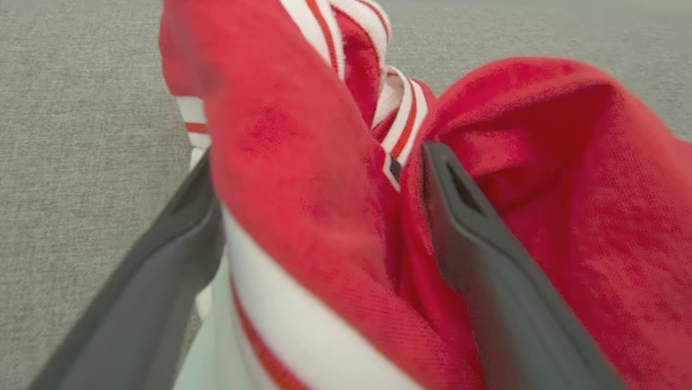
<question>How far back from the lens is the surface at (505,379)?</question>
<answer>71 millimetres</answer>
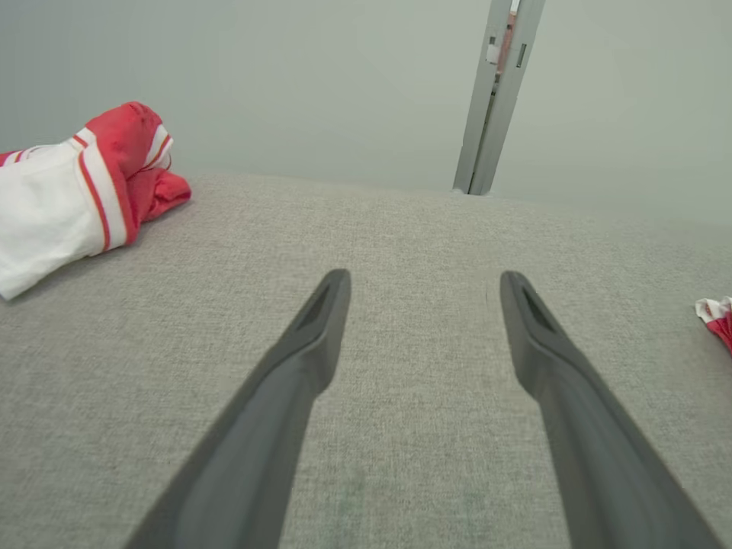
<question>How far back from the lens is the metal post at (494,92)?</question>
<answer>601 millimetres</answer>
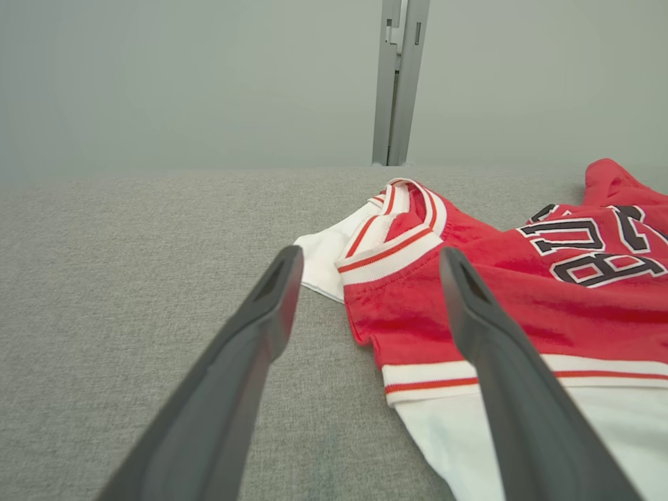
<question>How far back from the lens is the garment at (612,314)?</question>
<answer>179 millimetres</answer>
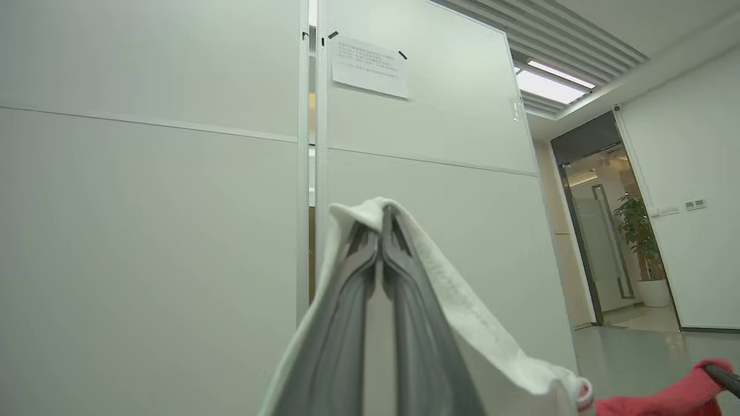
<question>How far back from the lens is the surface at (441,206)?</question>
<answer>834 millimetres</answer>
